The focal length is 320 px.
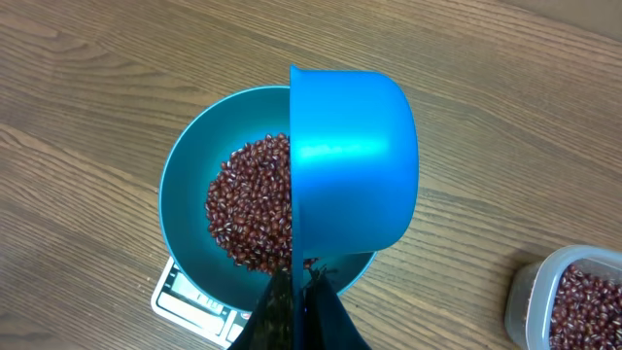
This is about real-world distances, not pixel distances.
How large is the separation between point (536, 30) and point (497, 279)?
301 millimetres

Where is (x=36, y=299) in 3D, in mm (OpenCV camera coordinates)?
(-264, 123, 304)

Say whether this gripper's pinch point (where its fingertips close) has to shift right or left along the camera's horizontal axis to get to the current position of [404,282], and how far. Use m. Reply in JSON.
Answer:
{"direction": "right", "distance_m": 0.096}

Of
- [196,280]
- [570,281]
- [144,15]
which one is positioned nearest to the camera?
[196,280]

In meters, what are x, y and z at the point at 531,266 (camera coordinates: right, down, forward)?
(0.208, 0.087, 0.291)

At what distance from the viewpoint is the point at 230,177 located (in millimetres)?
281

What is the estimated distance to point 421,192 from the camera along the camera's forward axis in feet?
1.09

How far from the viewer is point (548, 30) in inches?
14.94

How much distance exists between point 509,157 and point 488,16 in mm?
181

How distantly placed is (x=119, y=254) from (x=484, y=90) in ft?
1.42

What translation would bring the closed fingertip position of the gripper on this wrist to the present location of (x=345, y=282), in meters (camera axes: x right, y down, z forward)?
(0.026, 0.041, 0.125)

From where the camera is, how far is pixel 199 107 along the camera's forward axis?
1.150 feet

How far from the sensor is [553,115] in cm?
35.4

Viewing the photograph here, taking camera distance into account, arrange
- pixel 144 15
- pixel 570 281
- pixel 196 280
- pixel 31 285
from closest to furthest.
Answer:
1. pixel 196 280
2. pixel 570 281
3. pixel 31 285
4. pixel 144 15

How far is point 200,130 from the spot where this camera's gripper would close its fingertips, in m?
0.19

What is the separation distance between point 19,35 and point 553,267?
0.60 meters

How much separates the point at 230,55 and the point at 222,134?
0.14 metres

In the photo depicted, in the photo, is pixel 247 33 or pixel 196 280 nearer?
pixel 196 280

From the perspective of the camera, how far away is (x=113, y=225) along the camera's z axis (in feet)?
1.05

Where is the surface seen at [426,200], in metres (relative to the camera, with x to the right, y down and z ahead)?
(0.123, 0.029, 0.330)

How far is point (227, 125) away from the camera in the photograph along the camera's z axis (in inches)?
10.41

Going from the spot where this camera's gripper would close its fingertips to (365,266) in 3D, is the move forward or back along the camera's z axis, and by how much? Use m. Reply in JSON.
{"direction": "forward", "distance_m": 0.119}

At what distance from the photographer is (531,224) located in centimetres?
32.6

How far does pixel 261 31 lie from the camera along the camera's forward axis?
37.4 centimetres

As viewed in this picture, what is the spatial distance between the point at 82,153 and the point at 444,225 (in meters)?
0.39

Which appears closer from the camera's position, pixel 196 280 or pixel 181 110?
pixel 196 280

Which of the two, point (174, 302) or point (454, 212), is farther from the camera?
point (454, 212)
